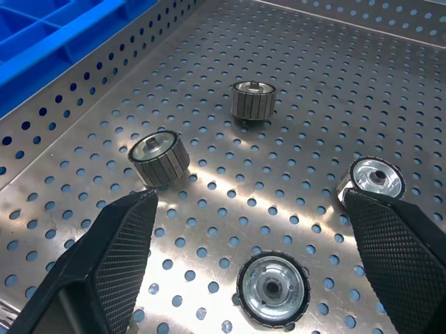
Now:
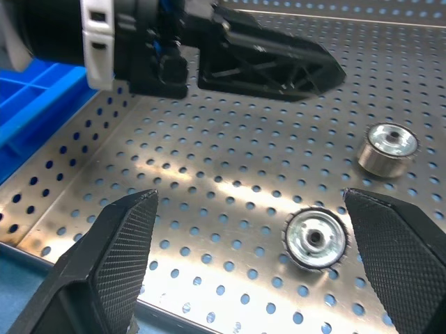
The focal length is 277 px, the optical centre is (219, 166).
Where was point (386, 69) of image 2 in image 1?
[385, 89]
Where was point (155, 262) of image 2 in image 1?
hidden
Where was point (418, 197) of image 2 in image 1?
hidden
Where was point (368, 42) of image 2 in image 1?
[372, 55]
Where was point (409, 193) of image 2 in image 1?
hidden
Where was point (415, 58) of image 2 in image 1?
[417, 81]
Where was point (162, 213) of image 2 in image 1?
hidden
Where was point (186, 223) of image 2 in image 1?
hidden
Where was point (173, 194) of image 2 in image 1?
hidden
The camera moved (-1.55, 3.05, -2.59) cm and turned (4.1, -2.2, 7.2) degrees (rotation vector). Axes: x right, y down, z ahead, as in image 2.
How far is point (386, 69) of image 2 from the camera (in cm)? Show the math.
Same point in image 1: (385, 89)
Lens distortion: small
Corrected for the turn = (385, 89) rotated by (-4.1, 2.2, -7.2) degrees = (386, 88)
Disparity in y = 88 - 69 = 19 px
Pixels from centre = 88 - 166 = -78 px
Depth = (focal length * move down - pixels from centre * move ahead) / disparity = (277 * 3.05 - (-78) * (-2.59)) / 19 = (844.85 - 202.02) / 19 = 642.83 / 19 = 33.8 cm
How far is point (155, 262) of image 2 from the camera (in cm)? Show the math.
Same point in image 1: hidden, so can't triangulate
Depth by eye ~ 20.7 cm
